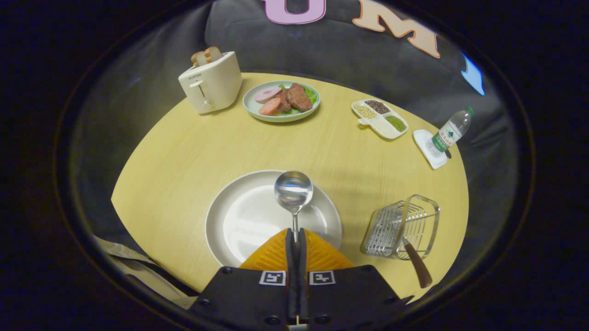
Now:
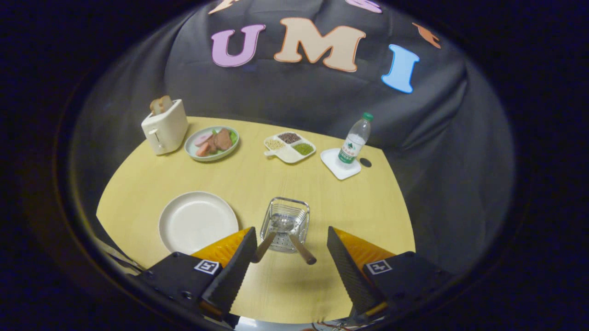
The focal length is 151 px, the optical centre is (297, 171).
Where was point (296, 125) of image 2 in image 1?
[376, 95]
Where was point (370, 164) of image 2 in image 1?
[450, 156]
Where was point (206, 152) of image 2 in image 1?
[276, 111]
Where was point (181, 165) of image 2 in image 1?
[238, 126]
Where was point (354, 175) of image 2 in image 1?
[442, 165]
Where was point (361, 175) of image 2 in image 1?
[445, 166]
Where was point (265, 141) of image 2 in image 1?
[353, 106]
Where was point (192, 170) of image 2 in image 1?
[255, 134]
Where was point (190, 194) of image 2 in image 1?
[261, 170]
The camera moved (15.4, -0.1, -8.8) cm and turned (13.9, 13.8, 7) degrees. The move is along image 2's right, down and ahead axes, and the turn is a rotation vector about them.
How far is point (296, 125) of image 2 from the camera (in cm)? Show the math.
In image 1: (376, 95)
Lens distortion: too large to triangulate
Depth by eye ≈ 69.5 cm
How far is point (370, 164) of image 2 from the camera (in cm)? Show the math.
In image 1: (450, 156)
Lens distortion: too large to triangulate
Depth by eye ≈ 51.7 cm
